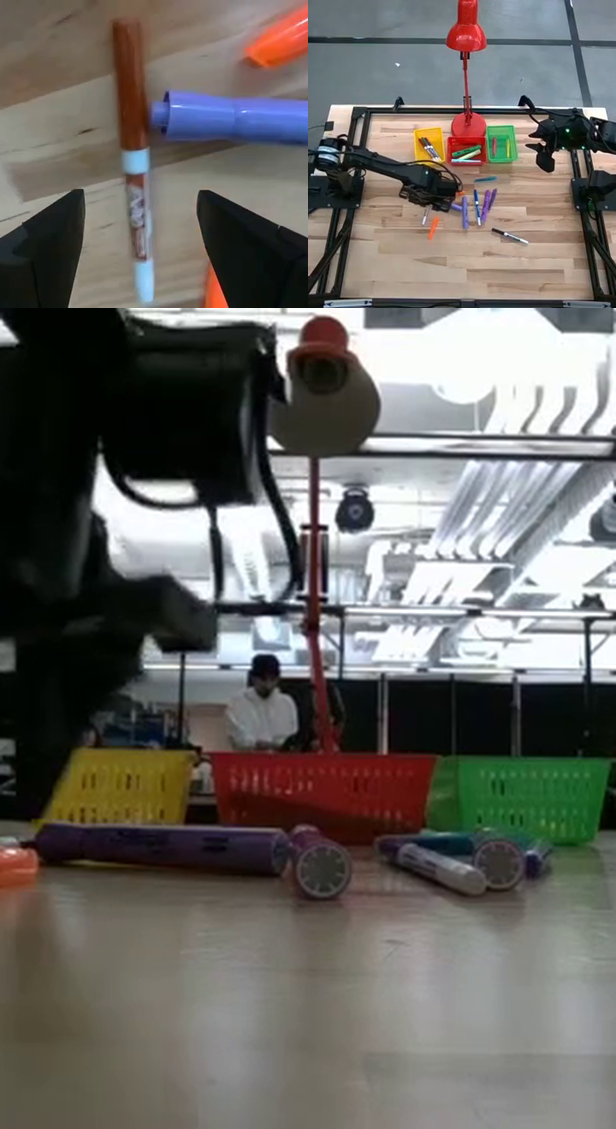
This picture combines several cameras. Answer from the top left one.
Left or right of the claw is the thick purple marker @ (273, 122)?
right
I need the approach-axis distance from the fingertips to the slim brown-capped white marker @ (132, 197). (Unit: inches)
0.5 inches
